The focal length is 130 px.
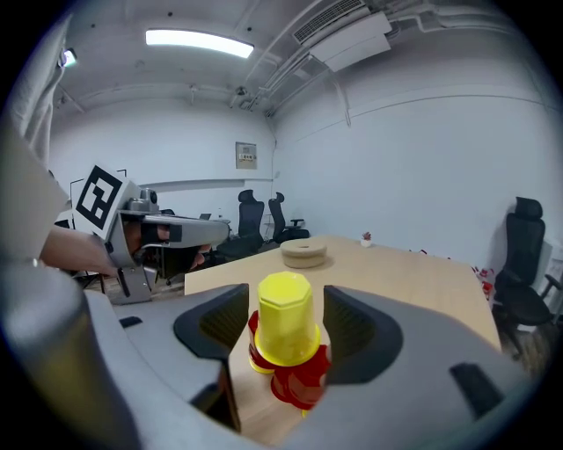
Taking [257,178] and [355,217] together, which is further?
[257,178]

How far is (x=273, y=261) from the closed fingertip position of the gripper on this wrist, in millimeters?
553

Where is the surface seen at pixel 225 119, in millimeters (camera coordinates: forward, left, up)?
(2096, 1195, 2056)

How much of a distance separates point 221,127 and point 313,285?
116.91 inches

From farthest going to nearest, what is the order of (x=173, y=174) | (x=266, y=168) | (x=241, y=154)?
(x=266, y=168), (x=241, y=154), (x=173, y=174)

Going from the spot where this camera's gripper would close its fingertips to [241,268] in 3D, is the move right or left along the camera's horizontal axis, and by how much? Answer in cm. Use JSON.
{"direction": "left", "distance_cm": 19.7}

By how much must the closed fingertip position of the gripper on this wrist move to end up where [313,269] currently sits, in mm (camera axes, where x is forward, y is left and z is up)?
(439, -126, -148)

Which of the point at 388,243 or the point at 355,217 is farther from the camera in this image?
the point at 355,217

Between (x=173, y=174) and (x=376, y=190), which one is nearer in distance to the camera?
(x=376, y=190)

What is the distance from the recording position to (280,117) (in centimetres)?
249.8

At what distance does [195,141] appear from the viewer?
6.172ft

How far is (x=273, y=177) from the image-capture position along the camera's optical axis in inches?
114.29

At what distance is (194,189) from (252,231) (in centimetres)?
139.9

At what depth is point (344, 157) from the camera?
1.616m

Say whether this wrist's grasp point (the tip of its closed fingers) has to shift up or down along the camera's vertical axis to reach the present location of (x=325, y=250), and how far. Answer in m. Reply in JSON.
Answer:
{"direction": "down", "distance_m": 0.072}

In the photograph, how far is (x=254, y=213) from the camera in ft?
6.094

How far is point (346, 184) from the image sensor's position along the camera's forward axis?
1.670 metres

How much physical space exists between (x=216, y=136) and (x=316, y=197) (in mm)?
2173

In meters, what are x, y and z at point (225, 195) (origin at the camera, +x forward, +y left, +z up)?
(2.420, 1.174, 0.529)

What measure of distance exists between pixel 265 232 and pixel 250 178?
1.212 meters

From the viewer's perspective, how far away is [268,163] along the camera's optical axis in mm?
2789

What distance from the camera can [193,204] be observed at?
2.098m

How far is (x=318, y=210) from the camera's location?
211.9 centimetres

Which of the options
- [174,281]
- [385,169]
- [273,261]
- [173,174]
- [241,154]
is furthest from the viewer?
[241,154]

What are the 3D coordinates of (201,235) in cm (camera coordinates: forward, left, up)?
(14.1, 10.0, -1.5)

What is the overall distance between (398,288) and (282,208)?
2635mm

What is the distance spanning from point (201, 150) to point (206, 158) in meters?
0.178
